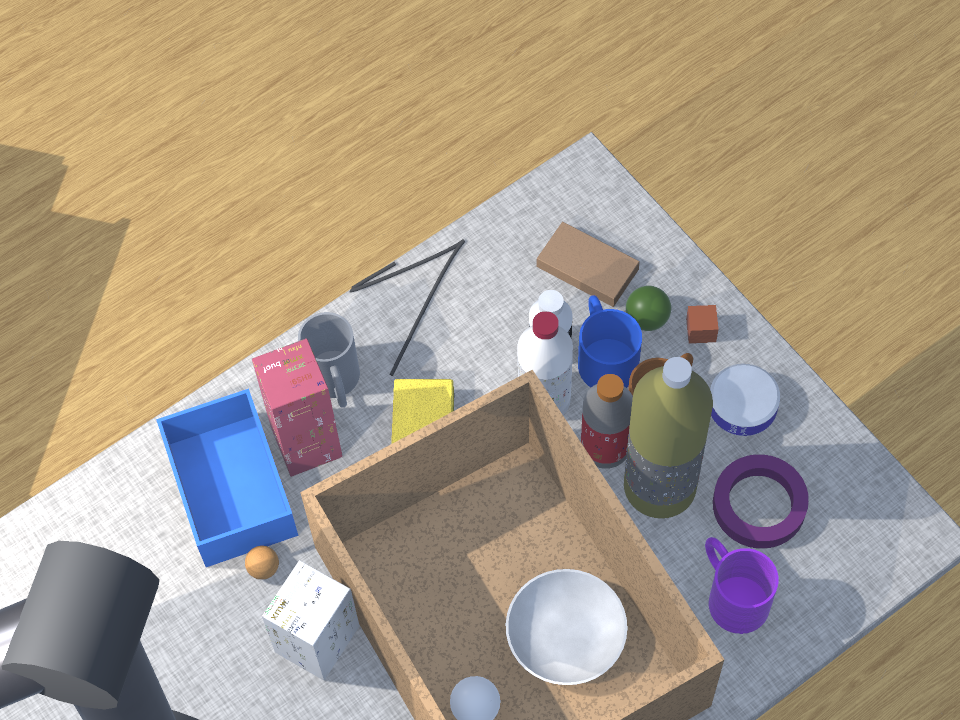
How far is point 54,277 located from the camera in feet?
11.176

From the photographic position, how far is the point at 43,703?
2.257 metres

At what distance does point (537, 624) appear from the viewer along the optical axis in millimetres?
2279

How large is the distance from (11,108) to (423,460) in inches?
64.12

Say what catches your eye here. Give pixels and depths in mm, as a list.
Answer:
- cube (702, 324): 2419 mm
- box (587, 264): 2474 mm

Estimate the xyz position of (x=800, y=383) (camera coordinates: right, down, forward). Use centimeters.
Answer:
(39.5, 2.9, 241.8)

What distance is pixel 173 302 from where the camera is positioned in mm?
3379

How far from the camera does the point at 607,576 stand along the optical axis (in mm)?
2307

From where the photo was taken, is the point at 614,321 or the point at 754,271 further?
the point at 754,271

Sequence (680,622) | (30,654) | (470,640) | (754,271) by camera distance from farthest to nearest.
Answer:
(754,271) → (470,640) → (680,622) → (30,654)

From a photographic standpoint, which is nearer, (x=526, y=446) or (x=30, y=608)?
(x=30, y=608)

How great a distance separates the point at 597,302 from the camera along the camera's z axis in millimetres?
2397

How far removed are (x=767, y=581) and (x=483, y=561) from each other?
333 millimetres

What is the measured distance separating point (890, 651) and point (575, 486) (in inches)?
39.55

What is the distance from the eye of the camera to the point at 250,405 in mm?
2345

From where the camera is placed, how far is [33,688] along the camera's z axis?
1.671m

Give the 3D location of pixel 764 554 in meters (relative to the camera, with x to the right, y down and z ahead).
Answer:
(0.322, 0.220, 2.224)

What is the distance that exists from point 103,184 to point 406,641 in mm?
1490
